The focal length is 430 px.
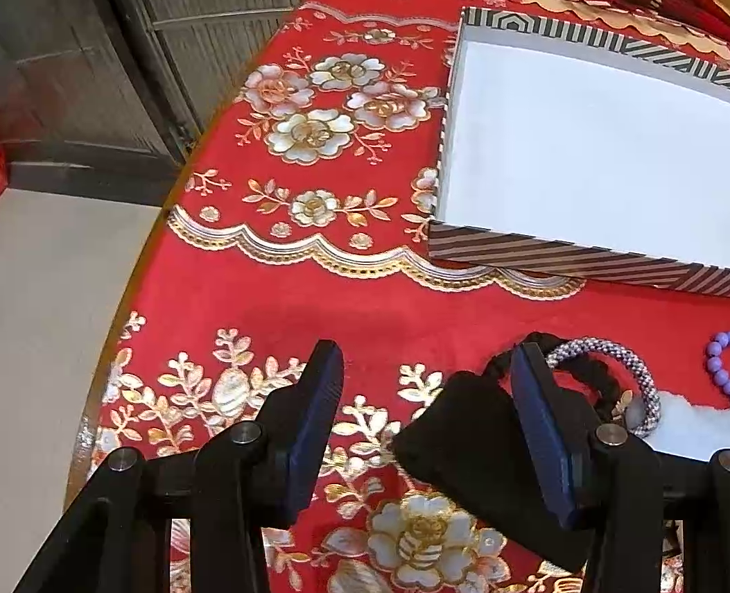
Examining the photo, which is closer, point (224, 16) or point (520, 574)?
point (520, 574)

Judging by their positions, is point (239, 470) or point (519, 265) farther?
point (519, 265)

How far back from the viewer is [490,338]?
214 millimetres

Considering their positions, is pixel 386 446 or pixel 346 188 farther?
pixel 346 188

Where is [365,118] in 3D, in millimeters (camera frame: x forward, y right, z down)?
(288, -2, -126)

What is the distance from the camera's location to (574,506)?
0.210 ft

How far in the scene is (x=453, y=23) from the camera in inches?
13.35

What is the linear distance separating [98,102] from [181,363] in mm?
1293

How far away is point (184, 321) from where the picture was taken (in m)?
0.235

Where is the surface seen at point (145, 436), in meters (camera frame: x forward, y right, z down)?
(0.208, -0.124, 0.080)

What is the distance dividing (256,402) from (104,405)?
0.315 feet

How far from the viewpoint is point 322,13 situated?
0.349 metres

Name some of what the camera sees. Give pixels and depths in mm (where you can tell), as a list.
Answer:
- black cloth (466, 451): 167 mm
- lilac woven bangle (611, 365)
- red floral tablecloth (306, 125): 291 mm
- shallow tray (625, 265): 193 mm

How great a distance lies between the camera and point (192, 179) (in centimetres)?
26.3

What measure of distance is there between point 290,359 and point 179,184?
0.480 ft

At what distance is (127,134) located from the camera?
120.8cm

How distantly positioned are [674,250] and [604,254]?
0.082 meters

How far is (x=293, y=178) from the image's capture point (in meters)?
0.272
